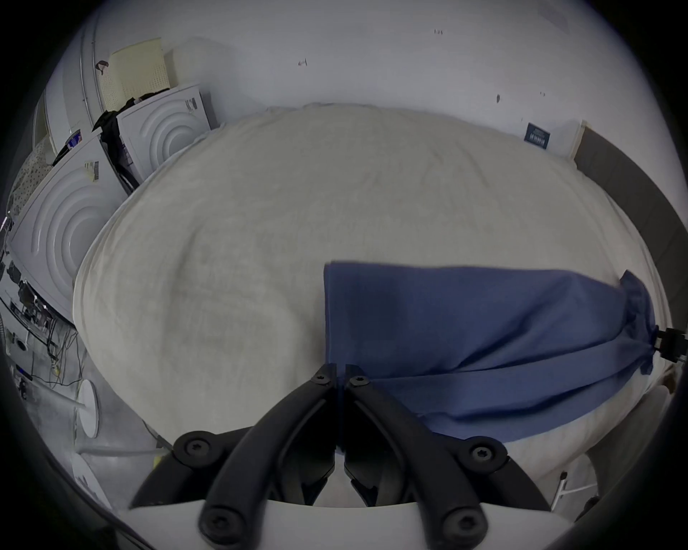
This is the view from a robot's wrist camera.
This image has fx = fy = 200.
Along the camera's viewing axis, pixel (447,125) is 49.4 centimeters out.
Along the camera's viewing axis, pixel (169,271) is 17.9 centimeters out.
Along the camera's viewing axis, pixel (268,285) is 16.3 centimeters out.
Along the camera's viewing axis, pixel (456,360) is 12.4 centimeters out.
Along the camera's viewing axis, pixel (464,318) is 13.7 centimeters out.
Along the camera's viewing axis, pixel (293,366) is 12.5 centimeters out.
